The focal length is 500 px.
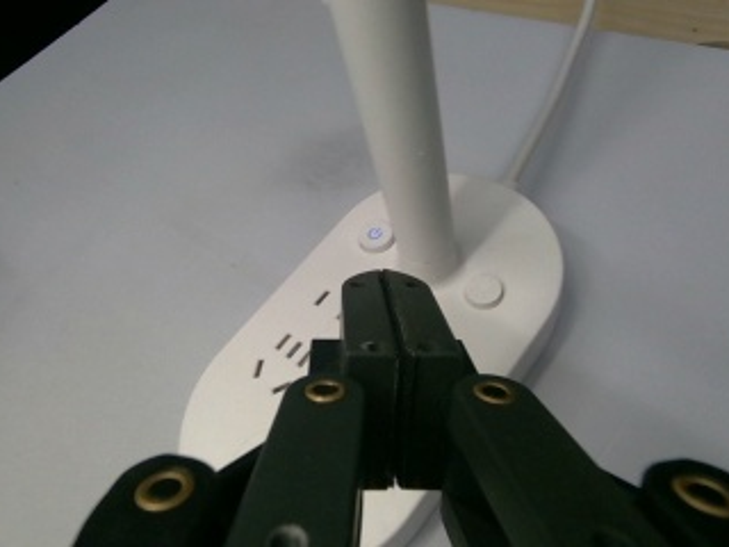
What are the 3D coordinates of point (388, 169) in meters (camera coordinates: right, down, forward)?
(0.007, -0.031, 0.148)

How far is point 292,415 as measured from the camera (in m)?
0.064

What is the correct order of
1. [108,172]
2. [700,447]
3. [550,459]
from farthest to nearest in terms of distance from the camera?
[108,172] → [700,447] → [550,459]

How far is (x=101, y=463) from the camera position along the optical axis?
219 mm

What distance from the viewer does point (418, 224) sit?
0.168 metres

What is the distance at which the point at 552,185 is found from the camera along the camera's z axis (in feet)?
0.816

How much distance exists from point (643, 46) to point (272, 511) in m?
0.327

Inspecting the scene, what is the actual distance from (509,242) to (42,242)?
0.296 metres

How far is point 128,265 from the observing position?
0.285 metres

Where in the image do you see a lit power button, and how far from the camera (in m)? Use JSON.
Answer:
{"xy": [372, 240], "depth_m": 0.213}

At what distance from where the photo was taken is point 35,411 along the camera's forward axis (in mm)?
243

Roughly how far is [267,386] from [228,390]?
1.6 cm

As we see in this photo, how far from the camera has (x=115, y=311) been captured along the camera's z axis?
0.267 metres

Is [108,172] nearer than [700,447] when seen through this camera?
No

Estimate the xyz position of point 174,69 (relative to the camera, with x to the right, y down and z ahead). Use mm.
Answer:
(-158, -169, 398)

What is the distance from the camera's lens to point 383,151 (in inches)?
5.57

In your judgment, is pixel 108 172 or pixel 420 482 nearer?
pixel 420 482

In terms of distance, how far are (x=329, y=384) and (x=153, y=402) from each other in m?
0.191

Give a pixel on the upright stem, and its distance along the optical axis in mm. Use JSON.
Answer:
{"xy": [399, 126], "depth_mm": 133}
